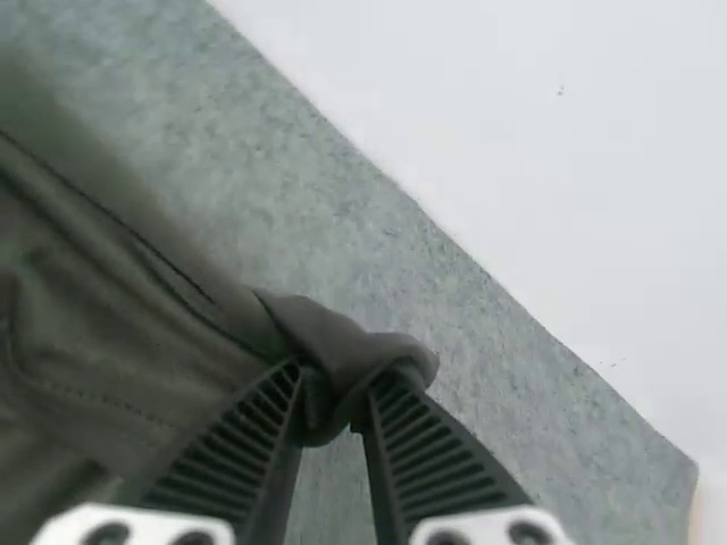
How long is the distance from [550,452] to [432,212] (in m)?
0.20

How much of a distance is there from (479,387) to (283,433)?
0.28 m

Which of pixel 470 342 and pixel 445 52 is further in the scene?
pixel 470 342

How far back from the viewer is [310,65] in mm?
331

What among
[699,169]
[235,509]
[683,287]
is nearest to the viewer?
[235,509]

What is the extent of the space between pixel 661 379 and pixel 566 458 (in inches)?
4.41

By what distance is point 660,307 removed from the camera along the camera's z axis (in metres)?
0.37

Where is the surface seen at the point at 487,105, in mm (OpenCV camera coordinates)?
(68, -100, 306)

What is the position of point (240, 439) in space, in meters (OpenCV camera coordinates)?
(-0.025, 0.031, 0.094)

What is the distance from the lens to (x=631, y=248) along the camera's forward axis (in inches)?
13.51

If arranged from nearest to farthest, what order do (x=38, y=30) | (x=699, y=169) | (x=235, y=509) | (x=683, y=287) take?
(x=235, y=509), (x=38, y=30), (x=699, y=169), (x=683, y=287)

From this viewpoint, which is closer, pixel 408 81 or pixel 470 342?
pixel 408 81

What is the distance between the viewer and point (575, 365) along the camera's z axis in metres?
0.43

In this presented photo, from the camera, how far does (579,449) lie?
40.3 cm

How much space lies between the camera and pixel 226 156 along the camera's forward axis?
292 mm

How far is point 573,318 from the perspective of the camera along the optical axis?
410mm

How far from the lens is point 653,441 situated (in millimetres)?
468

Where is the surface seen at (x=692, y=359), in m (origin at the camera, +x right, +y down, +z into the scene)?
(0.245, 0.067, 0.396)

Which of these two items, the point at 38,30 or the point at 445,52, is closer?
the point at 38,30

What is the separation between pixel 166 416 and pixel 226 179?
154 mm

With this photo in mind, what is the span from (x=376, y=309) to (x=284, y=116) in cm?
13.6

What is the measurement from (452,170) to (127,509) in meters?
0.31

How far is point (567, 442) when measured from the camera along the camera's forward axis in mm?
397
